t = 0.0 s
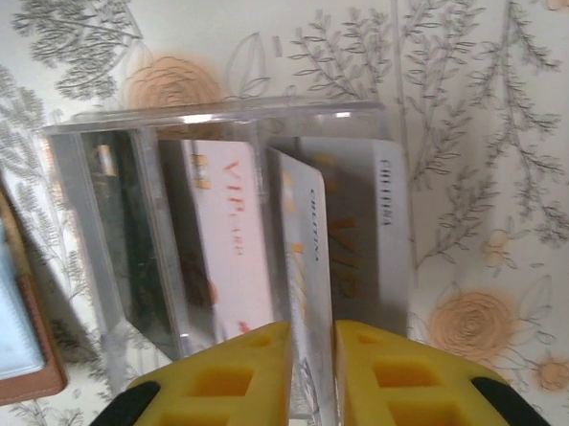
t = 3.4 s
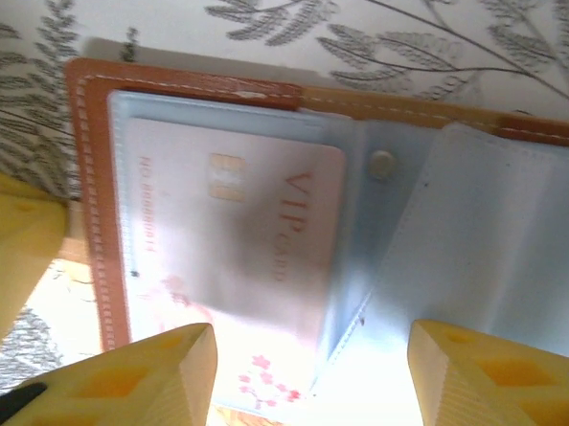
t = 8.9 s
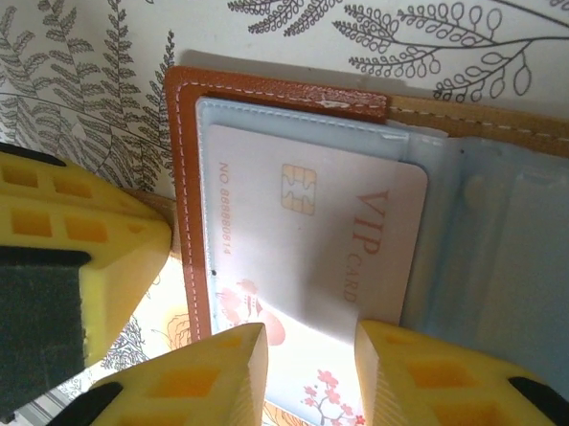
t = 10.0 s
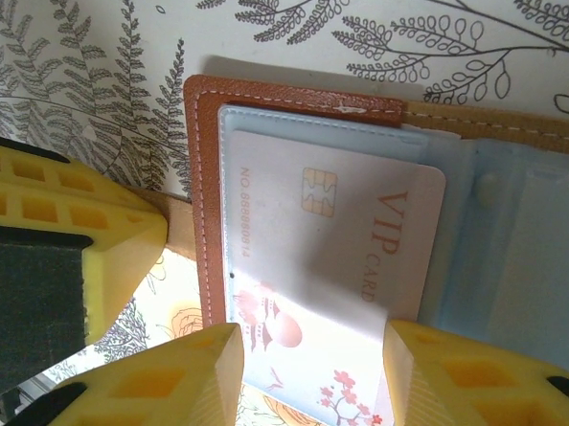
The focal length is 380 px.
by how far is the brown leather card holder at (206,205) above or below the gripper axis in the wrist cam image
22 millimeters up
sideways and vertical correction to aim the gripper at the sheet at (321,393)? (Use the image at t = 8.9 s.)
2 millimeters right, 29 millimeters down
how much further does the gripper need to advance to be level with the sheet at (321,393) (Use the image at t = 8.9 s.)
Around 7 millimeters
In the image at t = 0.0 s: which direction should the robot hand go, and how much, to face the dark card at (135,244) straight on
62 millimeters left, 1 millimeter up
